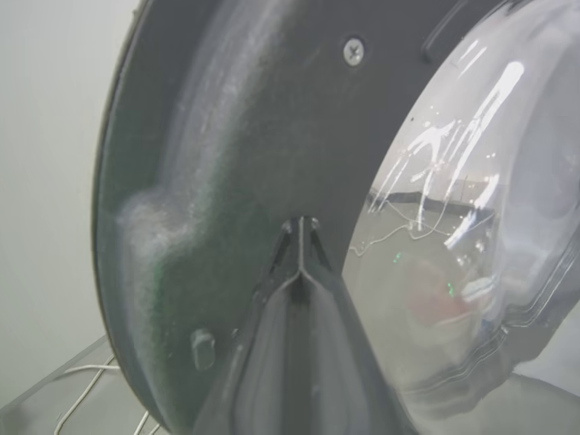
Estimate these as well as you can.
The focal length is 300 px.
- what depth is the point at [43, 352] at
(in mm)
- 688 millimetres.
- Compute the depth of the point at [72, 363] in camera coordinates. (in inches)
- 30.0 inches.
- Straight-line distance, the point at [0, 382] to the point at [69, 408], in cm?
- 15.2 centimetres.
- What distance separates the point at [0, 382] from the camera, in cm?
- 63.5 centimetres.
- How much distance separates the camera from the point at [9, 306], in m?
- 0.612 metres.
